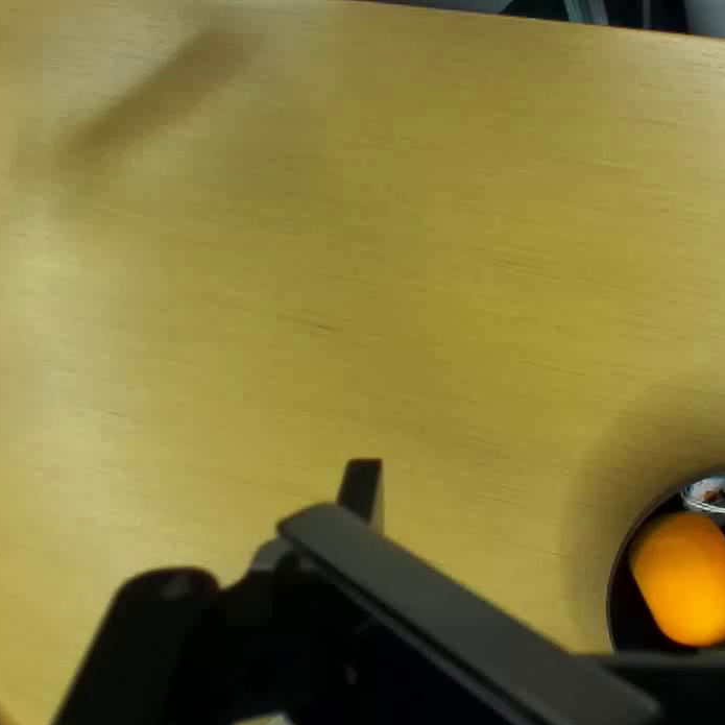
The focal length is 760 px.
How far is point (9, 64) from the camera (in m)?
0.513
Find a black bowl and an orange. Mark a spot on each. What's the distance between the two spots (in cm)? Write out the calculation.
Black bowl: pixel (635, 634), depth ≈ 49.4 cm
Orange: pixel (696, 587), depth ≈ 41.6 cm
Offset in the image plane ≈ 5.3 cm
Depth offset = 49.4 − 41.6 = 7.8 cm
Straight-line distance = √(offset in the image plane² + depth offset²) = √(5.3² + 7.8²) = 9.4 cm
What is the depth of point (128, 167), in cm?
51.1
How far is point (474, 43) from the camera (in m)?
0.457
